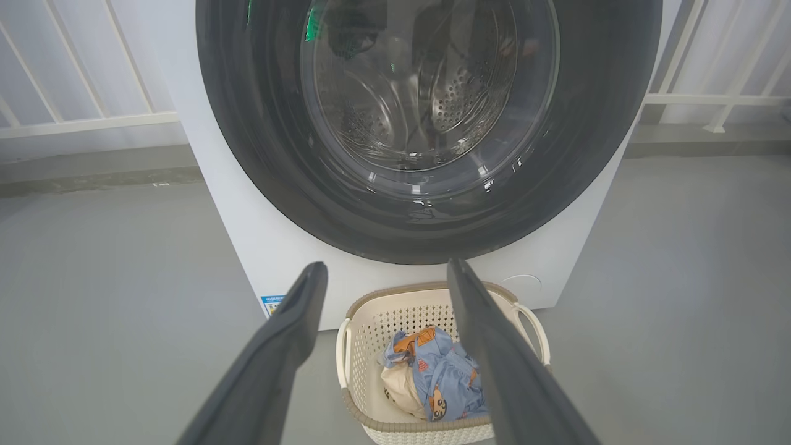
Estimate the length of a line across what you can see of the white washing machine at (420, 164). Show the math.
Real size ≈ 57.1 cm
Endpoints: (199, 164), (617, 164)
Apparent size = 617 - 199 = 418 px
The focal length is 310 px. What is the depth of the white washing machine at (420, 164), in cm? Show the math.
Depth = focal length * real size / apparent size = 310 * 57.1 / 418 = 42.3 cm
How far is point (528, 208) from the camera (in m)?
0.410
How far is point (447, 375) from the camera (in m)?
0.443
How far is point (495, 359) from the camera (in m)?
0.067
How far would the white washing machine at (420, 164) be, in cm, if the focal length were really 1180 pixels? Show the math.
Depth = focal length * real size / apparent size = 1180 * 57.1 / 418 = 161.2 cm
